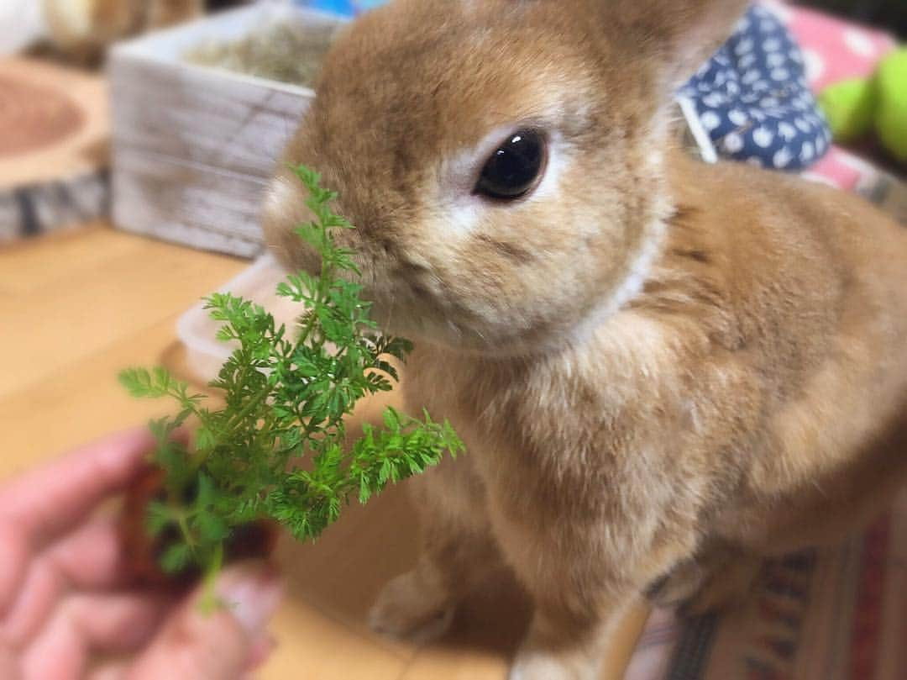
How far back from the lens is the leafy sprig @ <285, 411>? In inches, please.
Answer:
Roughly 9 inches from the viewpoint.
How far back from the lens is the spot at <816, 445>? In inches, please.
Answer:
Roughly 12 inches from the viewpoint.
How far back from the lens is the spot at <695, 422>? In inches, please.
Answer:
Roughly 11 inches from the viewpoint.
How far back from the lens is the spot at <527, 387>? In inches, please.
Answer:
Roughly 10 inches from the viewpoint.
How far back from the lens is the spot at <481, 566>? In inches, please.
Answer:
Roughly 13 inches from the viewpoint.
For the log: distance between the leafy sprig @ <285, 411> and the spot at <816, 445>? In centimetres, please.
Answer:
Just about 13 centimetres.
